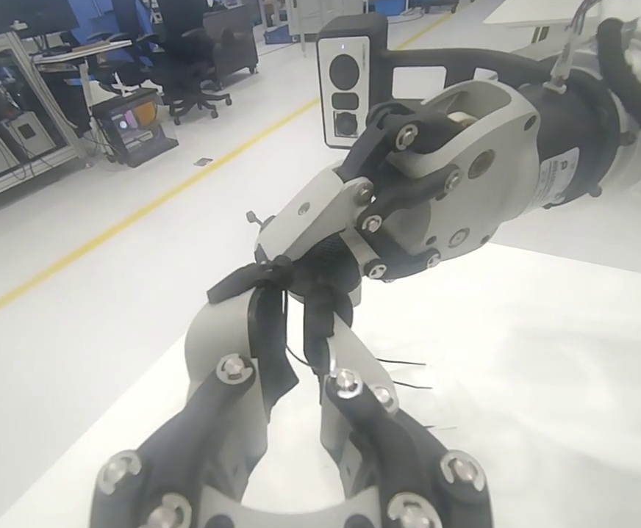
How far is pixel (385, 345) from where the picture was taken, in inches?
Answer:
Roughly 16.0 inches from the viewpoint.
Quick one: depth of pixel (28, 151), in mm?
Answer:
Roughly 2374 millimetres.
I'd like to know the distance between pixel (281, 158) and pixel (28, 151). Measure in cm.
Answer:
188.7 centimetres or so.
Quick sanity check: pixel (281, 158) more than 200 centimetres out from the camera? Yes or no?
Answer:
yes
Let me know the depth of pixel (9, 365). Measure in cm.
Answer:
119.5 centimetres from the camera.
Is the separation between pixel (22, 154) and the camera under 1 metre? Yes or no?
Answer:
no
